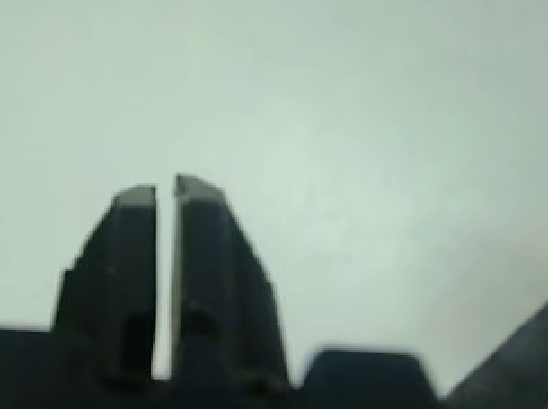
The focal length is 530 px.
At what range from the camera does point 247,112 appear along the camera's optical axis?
223mm

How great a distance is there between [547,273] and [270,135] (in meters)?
0.102

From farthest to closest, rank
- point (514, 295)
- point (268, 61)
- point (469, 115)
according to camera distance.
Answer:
point (268, 61), point (469, 115), point (514, 295)

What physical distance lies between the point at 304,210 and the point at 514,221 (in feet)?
0.204

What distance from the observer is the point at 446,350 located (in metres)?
0.163

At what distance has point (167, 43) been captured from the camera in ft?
0.839

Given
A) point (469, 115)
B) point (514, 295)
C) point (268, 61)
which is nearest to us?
point (514, 295)

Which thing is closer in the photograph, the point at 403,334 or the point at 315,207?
the point at 403,334

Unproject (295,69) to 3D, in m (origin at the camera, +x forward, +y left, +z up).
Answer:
(0.225, -0.008, 0.054)

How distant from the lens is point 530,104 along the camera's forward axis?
18.9cm

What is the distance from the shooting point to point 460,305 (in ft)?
0.551

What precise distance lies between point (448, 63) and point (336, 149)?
0.046 m

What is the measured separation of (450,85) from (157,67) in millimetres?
127

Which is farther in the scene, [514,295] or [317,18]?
[317,18]

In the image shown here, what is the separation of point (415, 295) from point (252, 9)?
0.146 metres

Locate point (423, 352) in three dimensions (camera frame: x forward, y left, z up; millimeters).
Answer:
(165, -42, -43)

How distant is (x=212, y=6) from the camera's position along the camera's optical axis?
0.257 metres

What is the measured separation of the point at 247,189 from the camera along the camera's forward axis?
0.207 meters

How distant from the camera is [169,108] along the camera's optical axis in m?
0.238

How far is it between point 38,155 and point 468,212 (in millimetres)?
192

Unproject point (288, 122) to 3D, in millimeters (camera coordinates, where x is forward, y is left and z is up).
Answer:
(214, -5, 32)

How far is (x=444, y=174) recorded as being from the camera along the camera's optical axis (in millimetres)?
187

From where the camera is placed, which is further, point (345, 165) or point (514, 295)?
point (345, 165)
